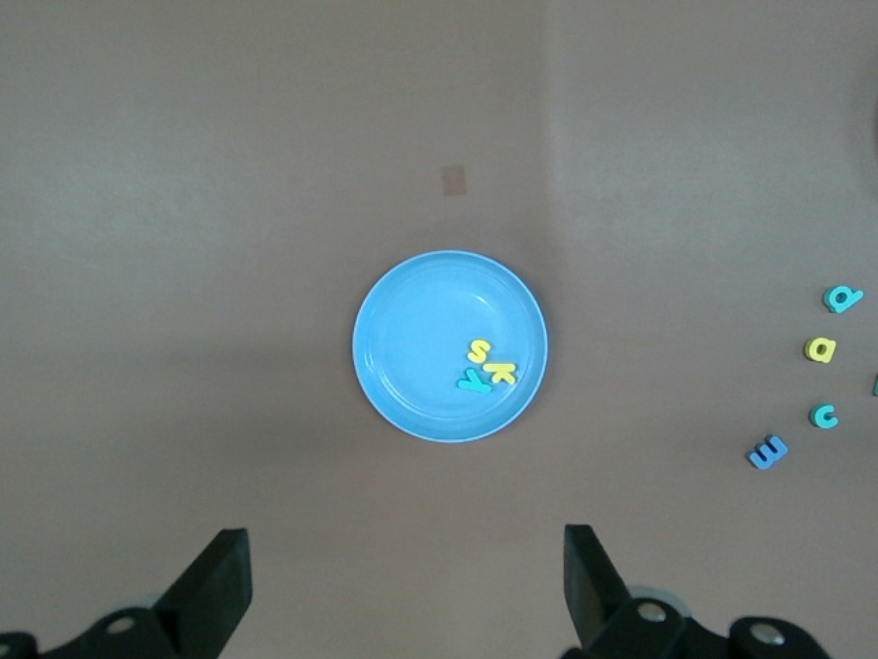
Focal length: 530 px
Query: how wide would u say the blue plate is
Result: I'd estimate 19.9 centimetres.
